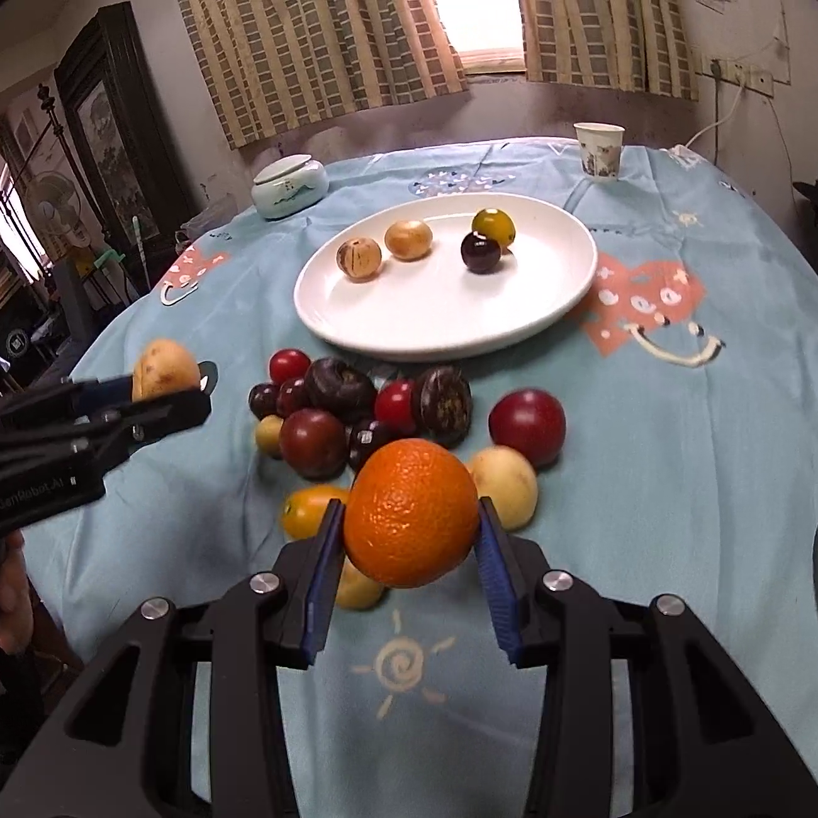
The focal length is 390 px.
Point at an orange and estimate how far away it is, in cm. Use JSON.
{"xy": [412, 523], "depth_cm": 9.6}
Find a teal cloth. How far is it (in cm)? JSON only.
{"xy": [695, 484], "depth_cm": 16.3}
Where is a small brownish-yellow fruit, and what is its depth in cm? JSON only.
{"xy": [164, 370], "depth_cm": 14.2}
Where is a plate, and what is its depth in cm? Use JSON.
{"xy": [426, 308], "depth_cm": 29.8}
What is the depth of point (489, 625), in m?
0.152
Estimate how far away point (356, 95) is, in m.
0.860
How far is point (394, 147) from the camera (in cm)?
106.3
